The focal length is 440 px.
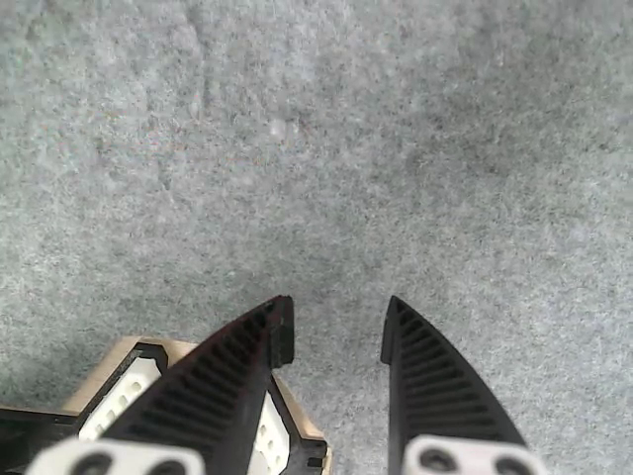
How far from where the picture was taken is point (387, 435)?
0.867 feet

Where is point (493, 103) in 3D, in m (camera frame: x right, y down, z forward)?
(0.078, -0.063, 0.210)

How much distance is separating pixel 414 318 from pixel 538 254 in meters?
0.14

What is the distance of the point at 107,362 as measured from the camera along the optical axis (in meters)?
0.24

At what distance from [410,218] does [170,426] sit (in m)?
0.17

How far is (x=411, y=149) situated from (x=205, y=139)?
0.319ft

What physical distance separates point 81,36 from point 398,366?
0.19 meters

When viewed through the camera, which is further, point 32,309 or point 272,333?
point 32,309

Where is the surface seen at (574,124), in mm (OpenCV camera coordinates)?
(119, -55, 216)

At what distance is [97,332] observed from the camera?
232 mm

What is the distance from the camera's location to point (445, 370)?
99 millimetres

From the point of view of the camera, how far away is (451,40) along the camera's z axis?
0.20 meters

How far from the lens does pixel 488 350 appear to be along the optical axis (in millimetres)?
251

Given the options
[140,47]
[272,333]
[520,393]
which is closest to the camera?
[272,333]

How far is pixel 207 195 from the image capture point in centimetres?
21.4

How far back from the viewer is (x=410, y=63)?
7.96 inches

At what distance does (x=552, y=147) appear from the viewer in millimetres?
218

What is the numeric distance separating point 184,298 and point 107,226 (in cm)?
5.1

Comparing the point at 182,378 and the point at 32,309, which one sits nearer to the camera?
the point at 182,378

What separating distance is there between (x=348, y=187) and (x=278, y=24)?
0.257 feet

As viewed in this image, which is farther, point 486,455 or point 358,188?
point 358,188

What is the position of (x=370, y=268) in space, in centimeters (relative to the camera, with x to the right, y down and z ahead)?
(2.3, 1.6, 23.1)

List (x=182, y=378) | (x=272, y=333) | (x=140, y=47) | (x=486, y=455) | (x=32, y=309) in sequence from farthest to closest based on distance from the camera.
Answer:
(x=32, y=309) → (x=140, y=47) → (x=272, y=333) → (x=182, y=378) → (x=486, y=455)
